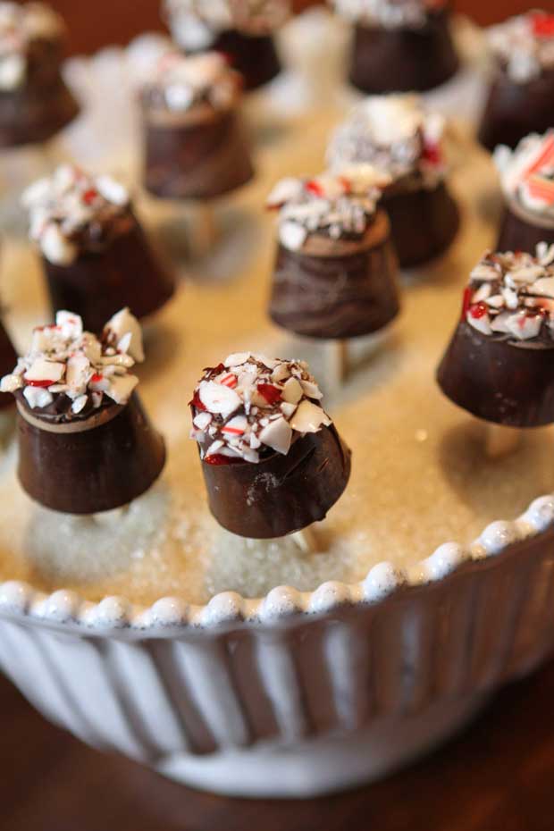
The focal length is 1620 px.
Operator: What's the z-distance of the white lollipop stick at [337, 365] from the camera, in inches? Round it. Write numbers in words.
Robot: Eighteen inches
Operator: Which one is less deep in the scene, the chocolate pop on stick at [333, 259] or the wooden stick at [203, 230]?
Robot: The chocolate pop on stick
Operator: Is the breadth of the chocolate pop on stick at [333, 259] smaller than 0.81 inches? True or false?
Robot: False
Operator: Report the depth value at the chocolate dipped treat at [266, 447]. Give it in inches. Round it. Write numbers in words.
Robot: Fifteen inches
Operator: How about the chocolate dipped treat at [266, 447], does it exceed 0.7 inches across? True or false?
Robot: True
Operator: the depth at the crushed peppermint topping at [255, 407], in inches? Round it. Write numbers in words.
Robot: Fifteen inches
